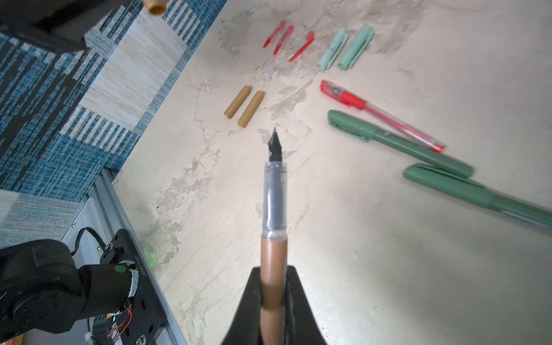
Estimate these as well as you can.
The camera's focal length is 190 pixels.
How far back from the lens is the slim brown-barrelled pen at (272,254)?
A. 7.9 centimetres B. 13.9 centimetres
Answer: A
How far back from the lens is the spot at (315,79)?
A. 26.8 centimetres B. 53.0 centimetres
Answer: A
How far back from the lens is the spot at (185,133)?
A. 37.2 centimetres B. 26.3 centimetres
Answer: A
